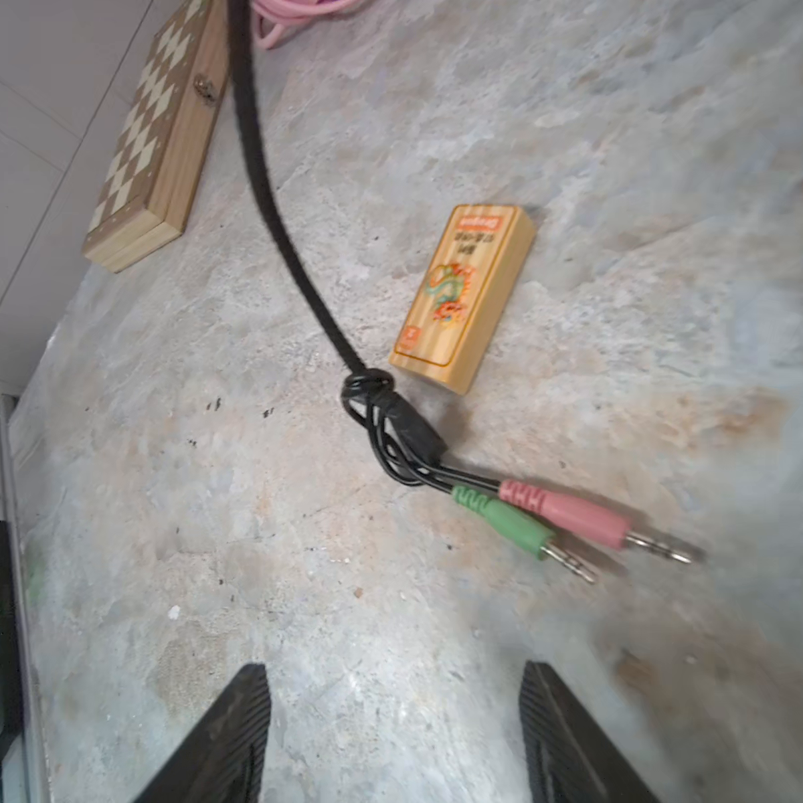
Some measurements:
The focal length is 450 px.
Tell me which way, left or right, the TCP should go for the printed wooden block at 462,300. Right
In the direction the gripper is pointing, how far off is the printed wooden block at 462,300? ~91 millimetres
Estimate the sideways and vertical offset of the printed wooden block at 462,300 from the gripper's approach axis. Right by 25 millimetres / up by 56 millimetres
